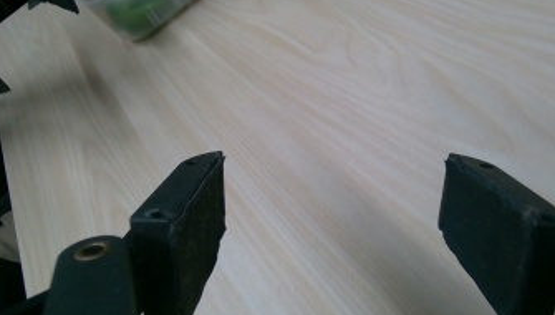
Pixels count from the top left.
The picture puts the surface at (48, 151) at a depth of 296 millimetres.
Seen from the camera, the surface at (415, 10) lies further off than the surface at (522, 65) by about 47 millimetres.
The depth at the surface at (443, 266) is 139 millimetres.
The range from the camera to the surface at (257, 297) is 164 millimetres.
